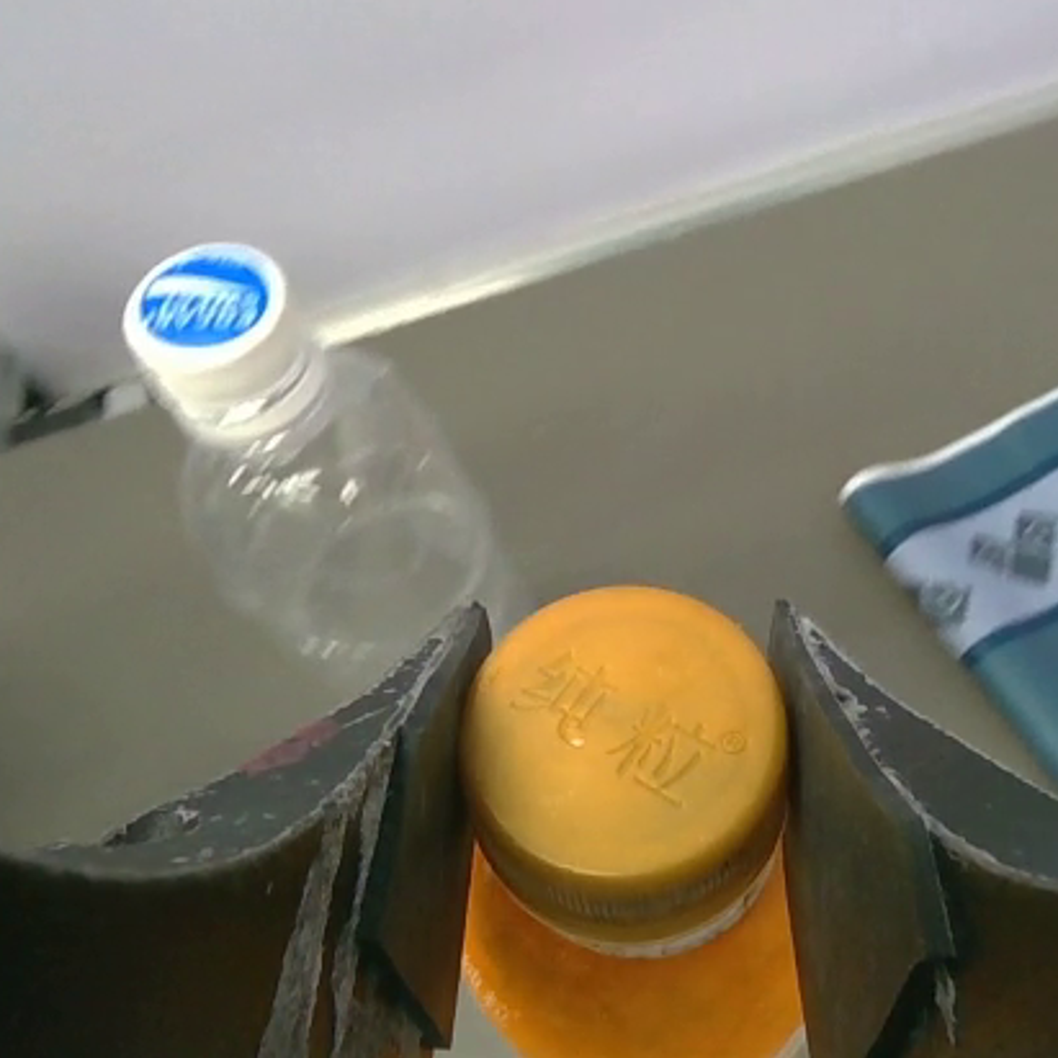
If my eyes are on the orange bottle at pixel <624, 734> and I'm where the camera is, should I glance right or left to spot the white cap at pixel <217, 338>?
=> left
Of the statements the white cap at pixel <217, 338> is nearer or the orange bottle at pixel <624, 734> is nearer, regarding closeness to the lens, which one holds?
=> the orange bottle is nearer
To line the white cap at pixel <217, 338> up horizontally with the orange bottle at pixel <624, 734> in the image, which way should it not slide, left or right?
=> left
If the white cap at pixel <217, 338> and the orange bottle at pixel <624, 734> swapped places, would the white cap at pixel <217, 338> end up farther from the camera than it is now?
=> no
